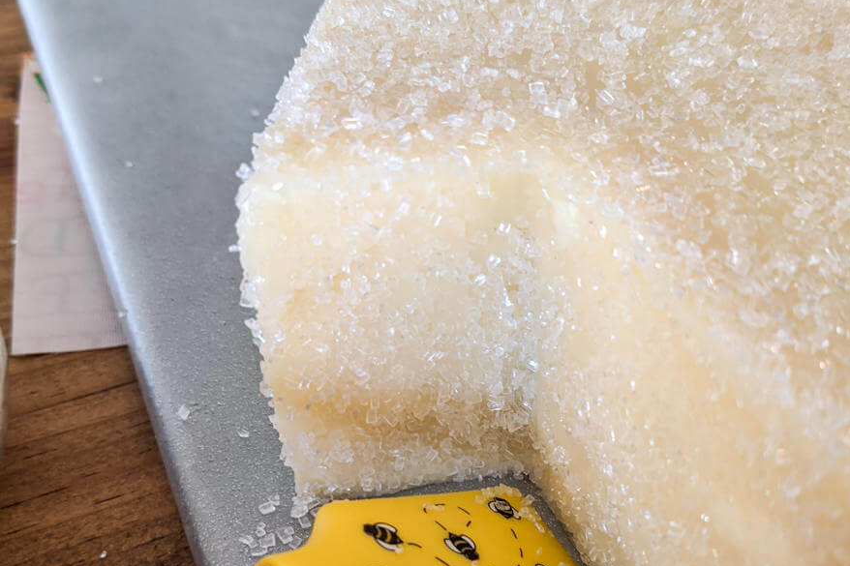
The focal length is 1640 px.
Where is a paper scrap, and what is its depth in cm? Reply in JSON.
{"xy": [53, 240], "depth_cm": 43.2}
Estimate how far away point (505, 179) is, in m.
0.326
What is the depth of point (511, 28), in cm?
35.4
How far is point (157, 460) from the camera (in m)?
0.368
